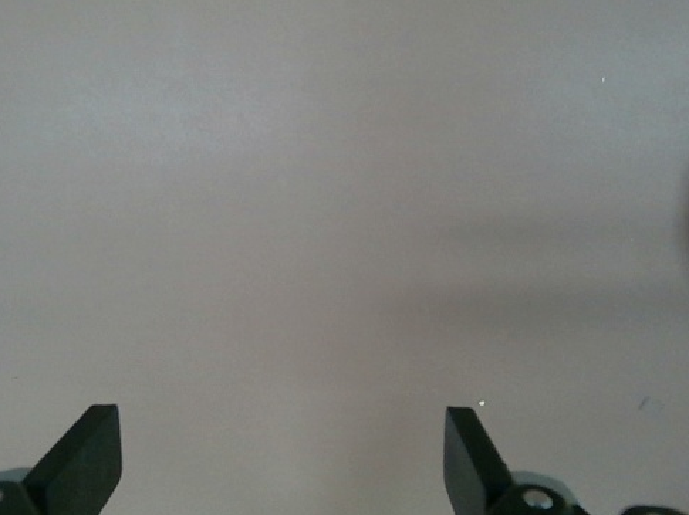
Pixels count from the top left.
Estimate the true distance between the point at <662, 409> and the point at <185, 214>. No need to be exact.
Answer: About 608 mm.
How far away does the point at <662, 409> sit from the point where this was shot? No need to be exact.
Answer: Around 673 mm.
From this vantage point, how far off is the point at <162, 498>? No need to be exact.
Answer: The depth is 702 mm.
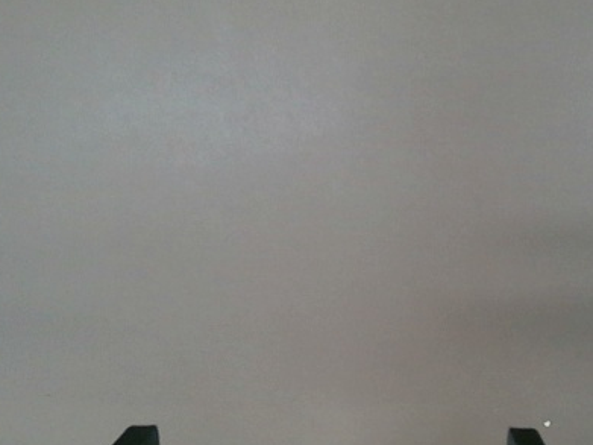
Estimate the true distance between the point at <305, 119> and the point at <181, 70>. No need to be exact.
Answer: About 143 mm.
How far away does the point at <247, 353> sit from the point where this was shot? No need to be exact.
Answer: Around 671 mm.
From this vantage point, how far off is the point at <557, 351>? No need to be exact.
Answer: The depth is 607 mm.
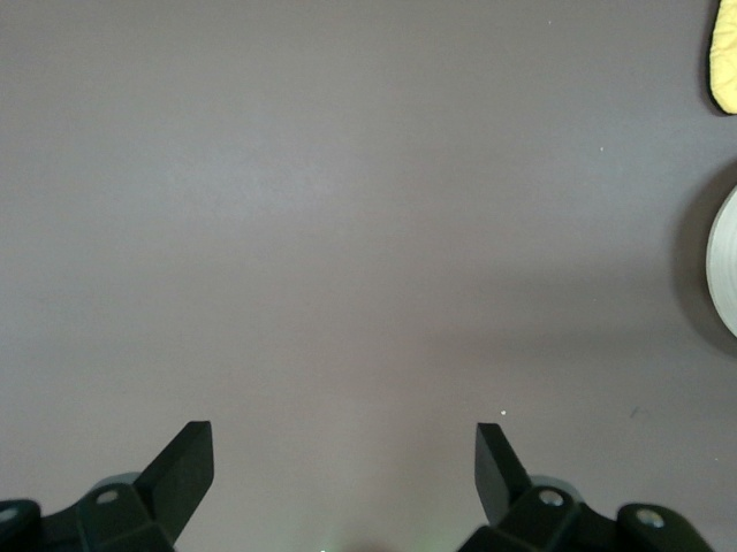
Estimate the true distance between the point at <586, 338> and the point at <42, 206>. No need to be exact.
Answer: About 816 mm.
How far away does the point at <42, 206> sit from the point where this was shot? No need to be exact.
Answer: Around 652 mm.
From this vantage point, how far off is the point at <586, 338>? No need to be exact.
Answer: The depth is 633 mm.
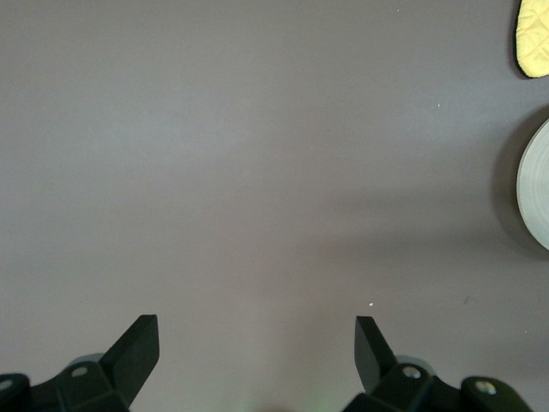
Estimate the true distance between the point at <182, 127> and the point at <421, 54>. No need to be exact.
Answer: About 450 mm.
How far away does the point at <182, 127> sit from the point where this was shot? No need to be exact.
Answer: Around 615 mm.
From this vantage point, how far off is the point at <375, 227>? No need to be exact.
Answer: The depth is 632 mm.
